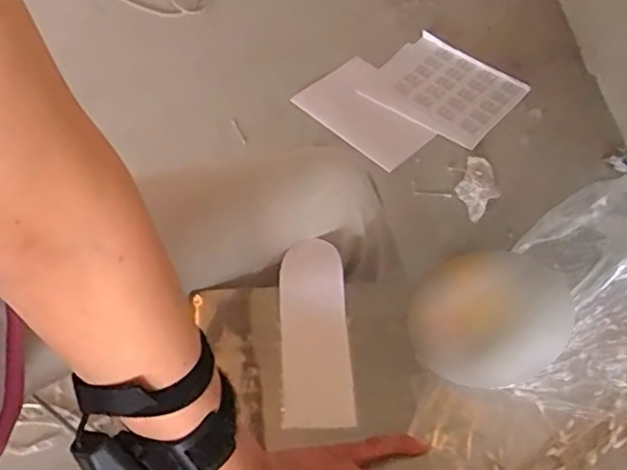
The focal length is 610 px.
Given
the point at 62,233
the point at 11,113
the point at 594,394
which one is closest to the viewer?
the point at 11,113

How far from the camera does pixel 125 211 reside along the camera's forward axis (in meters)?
0.29

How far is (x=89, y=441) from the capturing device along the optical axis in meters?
0.36

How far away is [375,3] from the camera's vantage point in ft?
5.42

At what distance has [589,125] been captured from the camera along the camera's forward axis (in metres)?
1.38

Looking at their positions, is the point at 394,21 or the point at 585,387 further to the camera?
the point at 394,21

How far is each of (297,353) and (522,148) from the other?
959 millimetres

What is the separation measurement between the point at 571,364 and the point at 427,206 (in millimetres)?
768

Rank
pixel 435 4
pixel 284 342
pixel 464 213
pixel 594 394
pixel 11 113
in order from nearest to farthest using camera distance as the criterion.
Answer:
1. pixel 11 113
2. pixel 594 394
3. pixel 284 342
4. pixel 464 213
5. pixel 435 4

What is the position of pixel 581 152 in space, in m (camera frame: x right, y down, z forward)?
(0.578, -0.177, 1.310)

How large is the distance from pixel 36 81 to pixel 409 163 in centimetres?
106.8

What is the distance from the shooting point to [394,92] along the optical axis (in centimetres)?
140.0

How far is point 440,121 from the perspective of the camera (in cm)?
132.5

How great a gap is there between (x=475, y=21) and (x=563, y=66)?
0.25 meters

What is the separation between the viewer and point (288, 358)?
0.53 m

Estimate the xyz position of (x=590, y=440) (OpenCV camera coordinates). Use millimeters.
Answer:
(209, 154, 457)

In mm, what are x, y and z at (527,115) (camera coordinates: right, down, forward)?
(462, -258, 1313)

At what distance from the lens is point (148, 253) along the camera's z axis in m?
0.30

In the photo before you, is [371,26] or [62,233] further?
[371,26]

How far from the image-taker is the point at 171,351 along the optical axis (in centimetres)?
32.7

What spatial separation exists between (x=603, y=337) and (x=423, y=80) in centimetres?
104.9

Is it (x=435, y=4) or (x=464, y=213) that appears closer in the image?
(x=464, y=213)
